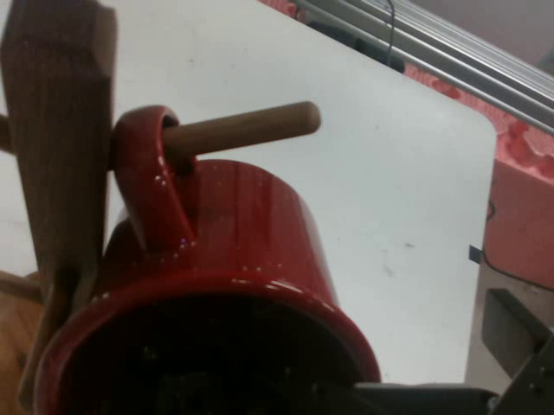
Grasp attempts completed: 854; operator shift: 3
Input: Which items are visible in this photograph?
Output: A red mug, a wooden stand with pegs, a white surface, metal rails and dark gripper parts are visible.
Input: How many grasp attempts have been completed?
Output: 854 grasp attempts
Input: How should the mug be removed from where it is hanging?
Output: It should be gripped securely and slid gently along the peg until its handle clears the free end, while the stand is kept steady.
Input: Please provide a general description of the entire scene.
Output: A glossy red mug hangs by its handle from a peg on a dark wooden stand, with its open end facing the camera. Behind it is a white surface, with metal rails and pinkish-red material in the background. Dark parts of a gripper appear at the lower right.
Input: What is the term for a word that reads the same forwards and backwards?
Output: Such a word is called a palindrome.
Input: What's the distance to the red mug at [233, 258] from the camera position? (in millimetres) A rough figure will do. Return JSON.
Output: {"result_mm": 141}
